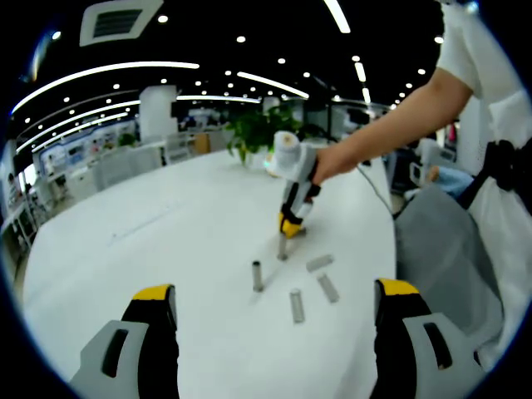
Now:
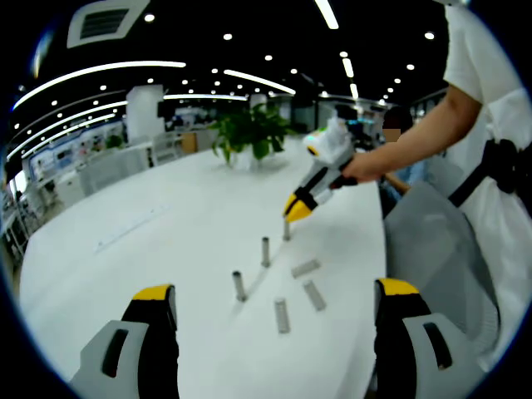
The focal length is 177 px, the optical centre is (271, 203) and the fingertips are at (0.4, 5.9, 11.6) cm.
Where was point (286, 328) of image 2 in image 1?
[301, 318]
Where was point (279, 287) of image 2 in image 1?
[294, 279]
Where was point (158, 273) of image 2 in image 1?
[169, 268]
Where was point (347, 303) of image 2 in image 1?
[358, 296]
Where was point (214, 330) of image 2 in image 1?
[228, 320]
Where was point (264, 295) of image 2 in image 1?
[280, 287]
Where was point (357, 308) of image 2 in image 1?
[366, 301]
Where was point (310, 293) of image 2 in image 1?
[324, 286]
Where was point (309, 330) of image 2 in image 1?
[323, 321]
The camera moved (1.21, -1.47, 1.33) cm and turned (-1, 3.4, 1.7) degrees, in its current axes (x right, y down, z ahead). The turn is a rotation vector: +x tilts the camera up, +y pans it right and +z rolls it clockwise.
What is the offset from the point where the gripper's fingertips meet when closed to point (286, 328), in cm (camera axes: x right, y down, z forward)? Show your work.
Same point in image 1: (301, 318)
Lens distortion: too large to triangulate
Depth: about 18.8 cm
Right of the camera: about 1.9 cm
Down from the camera: about 16.2 cm
Offset = (right, down, depth) - fingertips = (1.9, 16.2, 18.8) - (0.4, 5.9, 11.6) = (1.5, 10.3, 7.2) cm
Between the fingers? no
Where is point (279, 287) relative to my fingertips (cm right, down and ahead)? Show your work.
Same point in image 1: (294, 279)
Lens distortion: too large to triangulate
Depth: about 25.1 cm
Right of the camera: about 1.2 cm
Down from the camera: about 12.9 cm
Offset = (right, down, depth) - fingertips = (1.2, 12.9, 25.1) - (0.4, 5.9, 11.6) = (0.8, 7.0, 13.5) cm
Between the fingers? no
